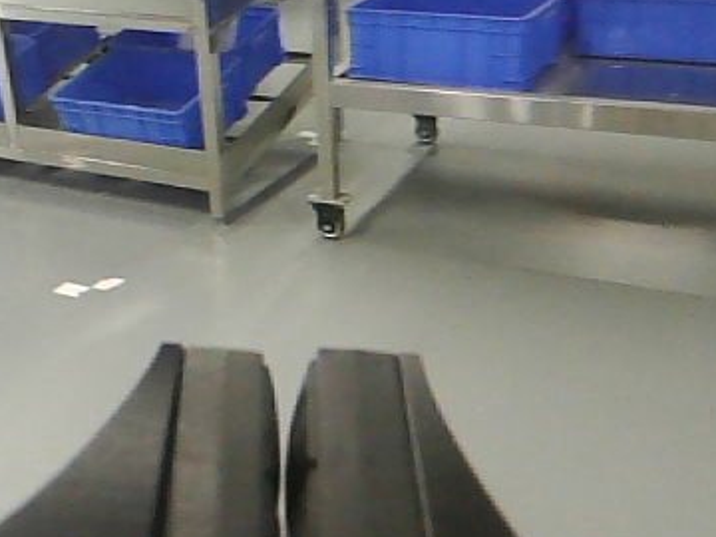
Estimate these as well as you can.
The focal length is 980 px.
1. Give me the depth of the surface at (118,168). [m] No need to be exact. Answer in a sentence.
The camera sees the surface at (118,168) at a depth of 2.4 m.
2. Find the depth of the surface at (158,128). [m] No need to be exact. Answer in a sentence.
The surface at (158,128) is at a depth of 2.3 m.
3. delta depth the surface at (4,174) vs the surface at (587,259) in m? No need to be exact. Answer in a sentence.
Along the depth axis, the surface at (4,174) lies beyond the surface at (587,259) by 0.5 m.
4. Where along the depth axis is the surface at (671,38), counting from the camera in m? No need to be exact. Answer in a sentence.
In camera coordinates, the surface at (671,38) has a depth of 2.2 m.
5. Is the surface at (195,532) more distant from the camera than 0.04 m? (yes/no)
yes
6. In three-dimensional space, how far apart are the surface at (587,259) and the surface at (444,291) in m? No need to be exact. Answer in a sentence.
Going straight from the surface at (587,259) to the surface at (444,291) covers 0.3 m.
